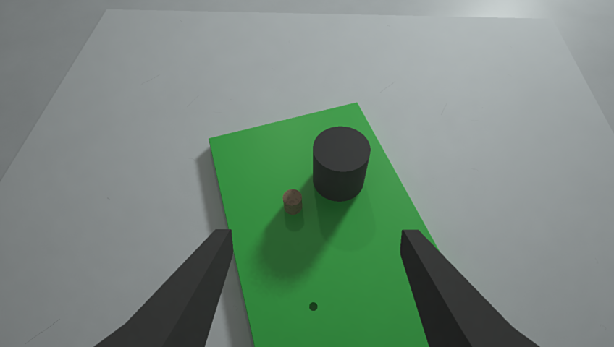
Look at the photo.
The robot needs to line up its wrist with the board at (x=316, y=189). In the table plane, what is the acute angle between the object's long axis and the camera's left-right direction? 72°.
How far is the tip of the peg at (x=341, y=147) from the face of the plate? 35 millimetres.
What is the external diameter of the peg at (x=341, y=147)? 35 millimetres.
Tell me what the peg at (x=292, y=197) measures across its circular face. 12 millimetres.
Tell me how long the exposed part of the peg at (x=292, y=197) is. 12 millimetres.
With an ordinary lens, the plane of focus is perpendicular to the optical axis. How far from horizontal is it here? 34°.
